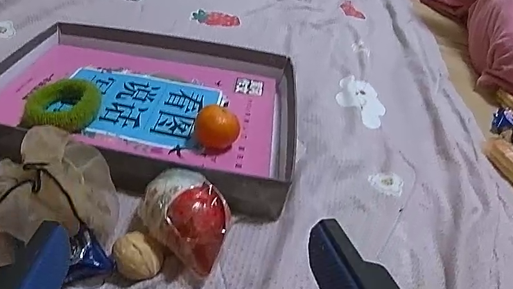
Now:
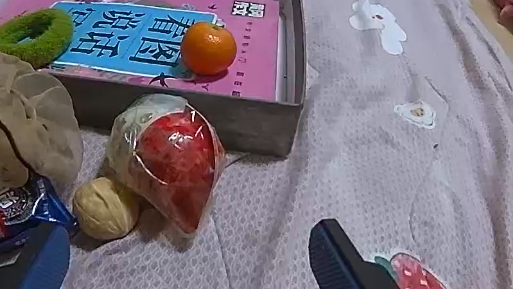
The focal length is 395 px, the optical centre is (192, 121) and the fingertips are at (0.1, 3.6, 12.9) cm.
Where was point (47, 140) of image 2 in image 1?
[93, 201]
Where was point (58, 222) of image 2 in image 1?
[100, 266]
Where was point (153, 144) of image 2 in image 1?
[180, 210]
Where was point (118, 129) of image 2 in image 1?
[151, 196]
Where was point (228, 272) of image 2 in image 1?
out of view
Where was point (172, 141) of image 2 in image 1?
[195, 208]
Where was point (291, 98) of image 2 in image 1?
[283, 172]
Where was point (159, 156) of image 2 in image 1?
[185, 219]
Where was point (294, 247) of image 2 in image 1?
[281, 288]
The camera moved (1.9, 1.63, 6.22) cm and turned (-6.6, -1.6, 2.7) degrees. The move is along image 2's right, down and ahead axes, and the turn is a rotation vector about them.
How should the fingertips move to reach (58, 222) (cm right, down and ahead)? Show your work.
In image 1: (100, 266)
Lens distortion: large, but it mostly cancels out here
With the camera's turn undone = (100, 266) rotated by (6.6, 1.6, -2.7) degrees = (120, 219)
Shift in x = 120 − 58 = 62 px
Pixels from centre = 120 − 192 = -72 px
Depth = (focal length × move right − pixels from centre × move ahead) / shift = (395 × 1.9 − (-72) × 6.22) / 62 = (750.5 − (-447.84)) / 62 = 1198.34 / 62 = 19.3 cm
Right of the camera ≈ -7.0 cm
Down from the camera ≈ 5.3 cm
Offset = (right, down, depth) − fingertips = (-7.0, 5.3, 19.3) − (0.1, 3.6, 12.9) = (-7.1, 1.7, 6.4) cm
Between the fingers? no
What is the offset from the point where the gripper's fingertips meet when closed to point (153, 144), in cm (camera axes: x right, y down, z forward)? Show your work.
In image 1: (180, 210)
Lens distortion: small
With the camera's turn undone = (180, 210) rotated by (6.6, 1.6, -2.7) degrees = (194, 163)
Shift in x = 194 − 153 = 41 px
Pixels from centre = 194 − 192 = 2 px
Depth = (focal length × move right − pixels from centre × move ahead) / shift = (395 × 1.9 − 2 × 6.22) / 41 = (750.5 − 12.44) / 41 = 738.06 / 41 = 18.0 cm
Right of the camera = (x − centre x) × depth / focal length = (153 − 192) × 18.0 / 395 = -1.8 cm
Down from the camera = (y − centre y) × depth / focal length = (144 − 121) × 18.0 / 395 = 1.0 cm
Offset = (right, down, depth) − fingertips = (-1.8, 1.0, 18.0) − (0.1, 3.6, 12.9) = (-1.9, -2.6, 5.1) cm
Between the fingers? no
